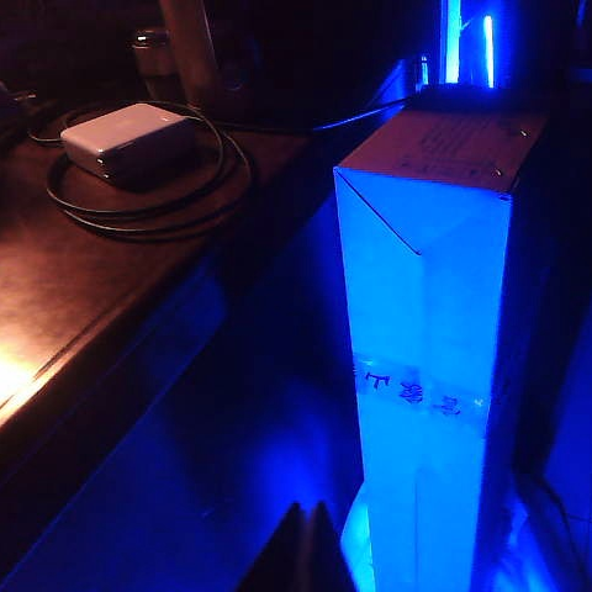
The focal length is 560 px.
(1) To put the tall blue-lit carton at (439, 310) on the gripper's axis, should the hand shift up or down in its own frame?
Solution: The gripper should go down.
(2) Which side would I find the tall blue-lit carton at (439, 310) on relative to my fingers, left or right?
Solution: Pretty sure it's right.
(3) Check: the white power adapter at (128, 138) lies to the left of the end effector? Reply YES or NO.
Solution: YES
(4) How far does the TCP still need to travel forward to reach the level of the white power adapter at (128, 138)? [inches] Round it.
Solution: The white power adapter at (128, 138): 14 inches.
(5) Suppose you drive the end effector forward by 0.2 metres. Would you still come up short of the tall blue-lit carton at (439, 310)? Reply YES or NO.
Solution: YES
